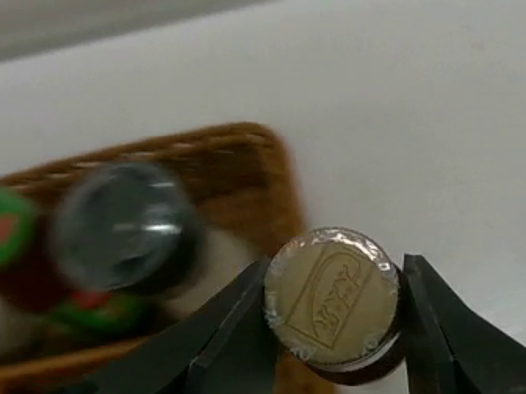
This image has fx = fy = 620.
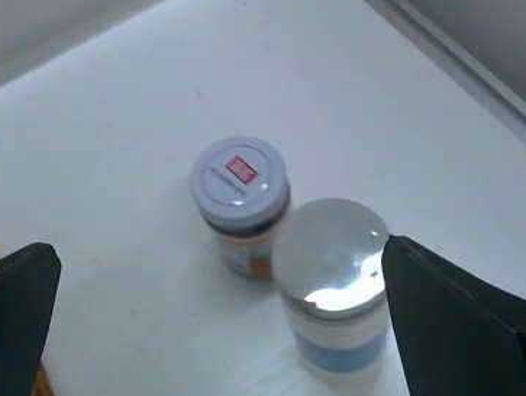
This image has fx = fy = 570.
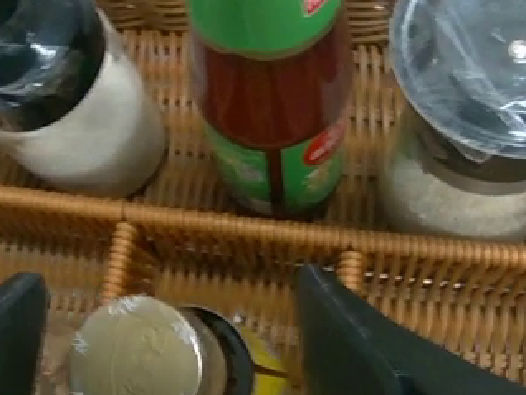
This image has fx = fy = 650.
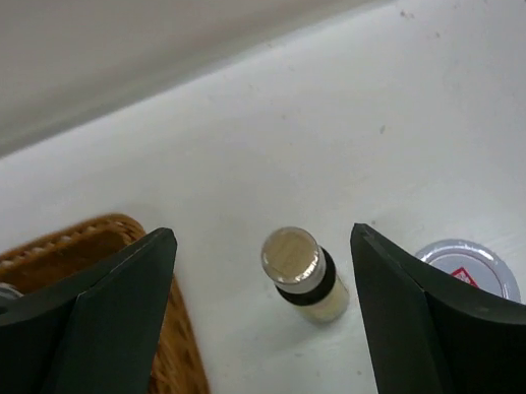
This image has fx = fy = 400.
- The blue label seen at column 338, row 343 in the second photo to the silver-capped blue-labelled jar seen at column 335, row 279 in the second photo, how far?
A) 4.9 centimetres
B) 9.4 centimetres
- A)
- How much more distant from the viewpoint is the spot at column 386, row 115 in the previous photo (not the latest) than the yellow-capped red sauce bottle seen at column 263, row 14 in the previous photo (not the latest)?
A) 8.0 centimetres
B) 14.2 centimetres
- B)
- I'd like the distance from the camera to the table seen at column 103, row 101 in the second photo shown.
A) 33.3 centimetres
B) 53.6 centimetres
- B)
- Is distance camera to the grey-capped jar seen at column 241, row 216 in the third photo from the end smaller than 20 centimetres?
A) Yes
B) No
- B)
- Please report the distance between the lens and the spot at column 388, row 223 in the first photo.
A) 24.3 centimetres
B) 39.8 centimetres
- B)
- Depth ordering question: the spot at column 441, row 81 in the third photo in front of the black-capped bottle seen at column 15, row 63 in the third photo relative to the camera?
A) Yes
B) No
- A)
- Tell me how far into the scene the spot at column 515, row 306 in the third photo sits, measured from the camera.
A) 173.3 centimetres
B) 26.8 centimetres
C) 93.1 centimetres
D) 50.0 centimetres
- B)
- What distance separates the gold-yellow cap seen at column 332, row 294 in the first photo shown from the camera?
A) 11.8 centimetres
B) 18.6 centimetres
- A)
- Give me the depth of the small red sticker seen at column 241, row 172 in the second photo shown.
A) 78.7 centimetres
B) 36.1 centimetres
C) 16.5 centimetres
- B)
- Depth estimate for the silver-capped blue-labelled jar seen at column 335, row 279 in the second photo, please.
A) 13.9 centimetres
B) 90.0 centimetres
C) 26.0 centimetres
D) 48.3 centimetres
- C)
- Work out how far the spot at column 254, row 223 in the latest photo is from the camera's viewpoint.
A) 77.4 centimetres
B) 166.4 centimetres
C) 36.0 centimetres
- C)
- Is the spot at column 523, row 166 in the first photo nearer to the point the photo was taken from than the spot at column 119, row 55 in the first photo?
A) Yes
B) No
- A)
